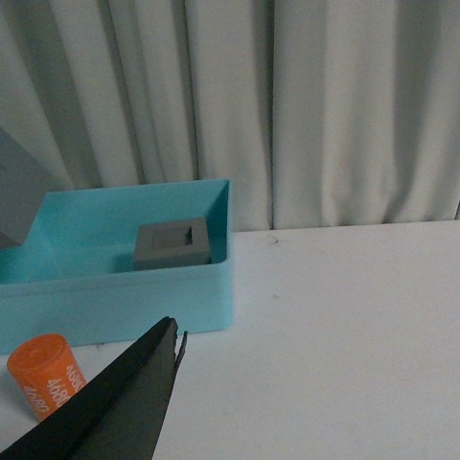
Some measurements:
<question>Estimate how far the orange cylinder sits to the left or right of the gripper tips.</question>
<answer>Left by 21.4 centimeters</answer>
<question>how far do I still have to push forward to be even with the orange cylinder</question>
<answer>14.6 centimeters</answer>
